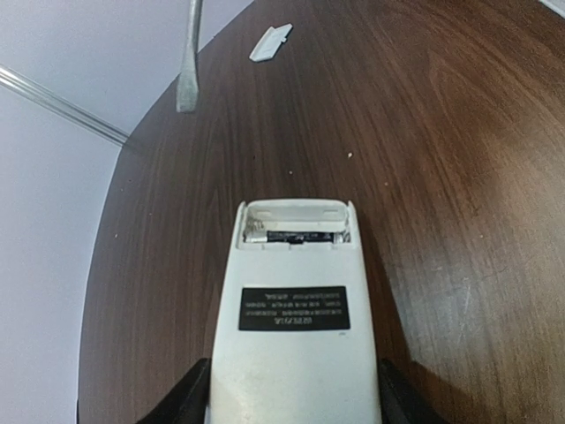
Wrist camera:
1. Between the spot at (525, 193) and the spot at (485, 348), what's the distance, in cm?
About 6.1 cm
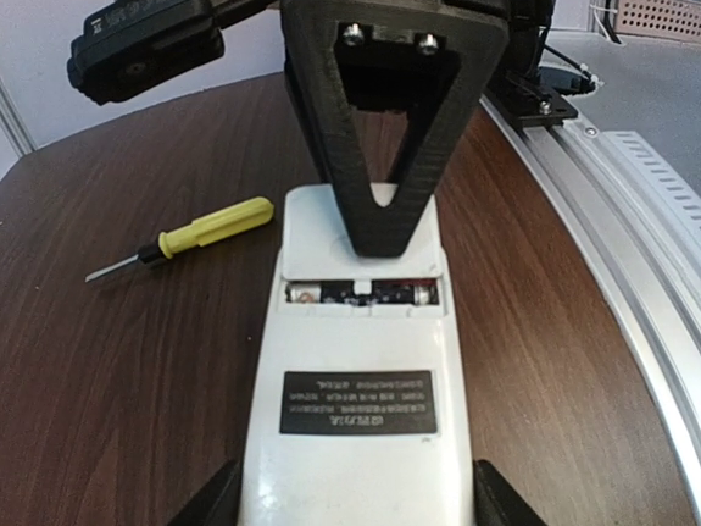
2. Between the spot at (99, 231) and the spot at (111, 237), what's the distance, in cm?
About 2.6 cm
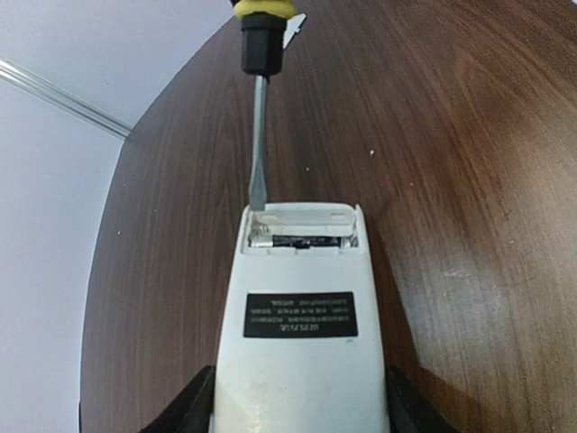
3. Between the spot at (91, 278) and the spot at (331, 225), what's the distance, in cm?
About 52.7 cm
